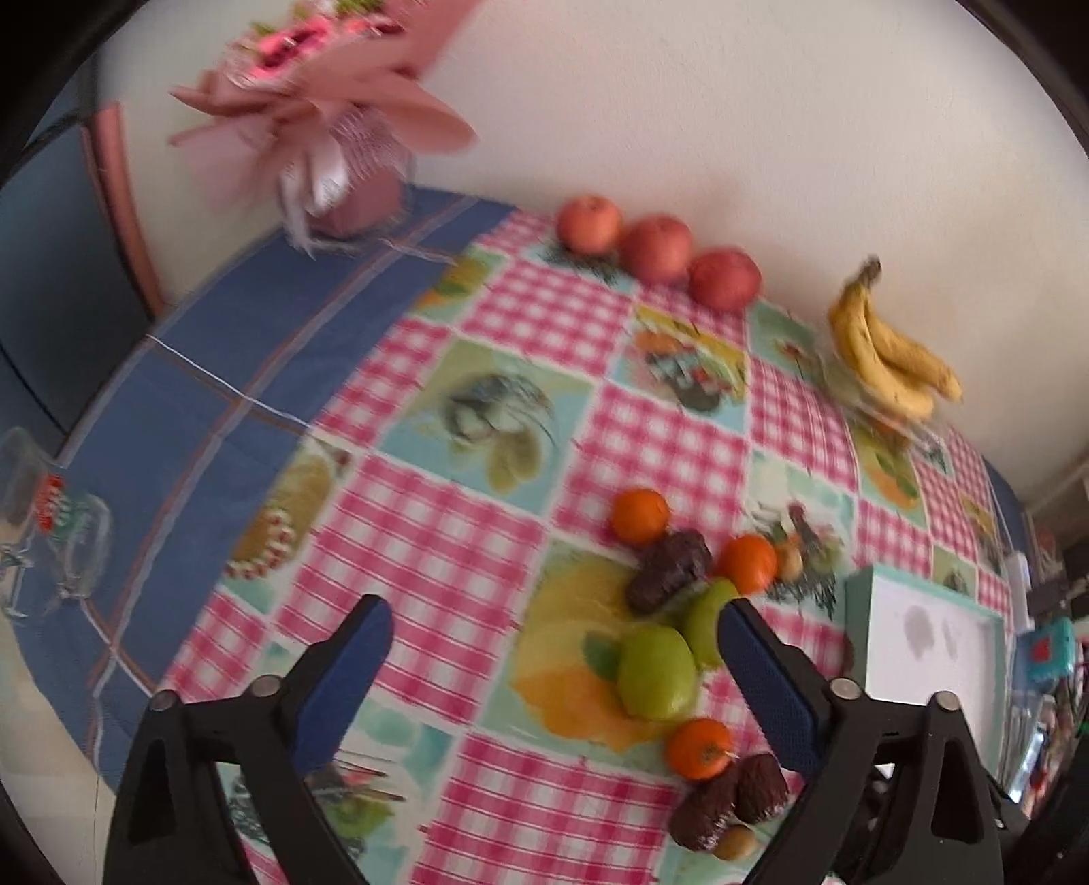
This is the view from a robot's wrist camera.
Q1. how wide would u say the orange at (640, 511) is
Report lengths in centimetres. A rough figure will do. Reply in plain English.
A1. To grasp the orange at (640, 511), the gripper must open about 3 cm.

Q2. how far is the orange at (640, 511) from the green pear-like fruit at (655, 674) in real life
Report lengths in centimetres. A rough figure will do. Reply in plain English.
A2. Taking depth into account, the green pear-like fruit at (655, 674) and the orange at (640, 511) are 9 cm apart.

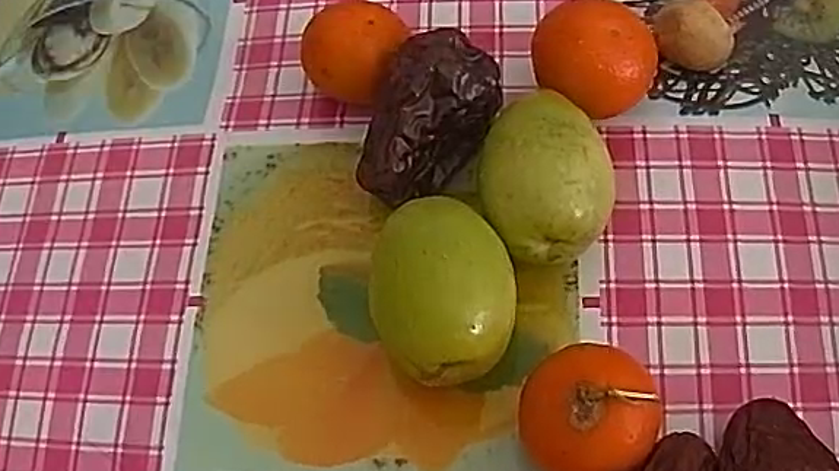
Q3. how wide would u say the green pear-like fruit at (441, 270) is
Report lengths in centimetres. A rough figure will do. Reply in plain English.
A3. To grasp the green pear-like fruit at (441, 270), the gripper must open about 4 cm.

Q4. how far is the green pear-like fruit at (441, 270) from the small tan fruit at (692, 32) in real life
Report lengths in centimetres. A rough figure will do. Reply in plain English.
A4. Taking depth into account, the small tan fruit at (692, 32) and the green pear-like fruit at (441, 270) are 12 cm apart.

